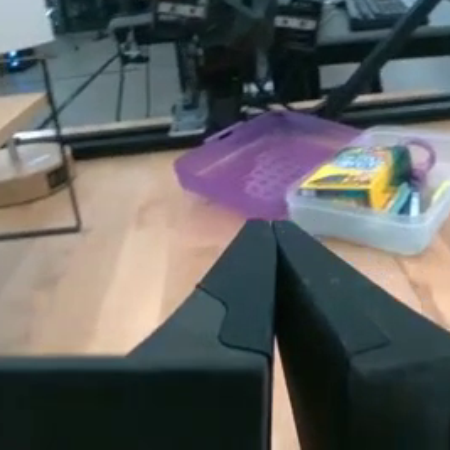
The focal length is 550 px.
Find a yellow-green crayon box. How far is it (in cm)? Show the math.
Location: (351, 179)
Edge pixels: (309, 177), (393, 177)
Size in the image = 393 - 309 = 84 px
Physical size ≈ 7.7 cm
Distance = focal length · physical size / size in the image = 550 · 7.7 / 84 = 50.4 cm
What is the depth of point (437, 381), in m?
0.040
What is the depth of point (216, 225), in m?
0.537
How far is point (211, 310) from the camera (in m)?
0.069
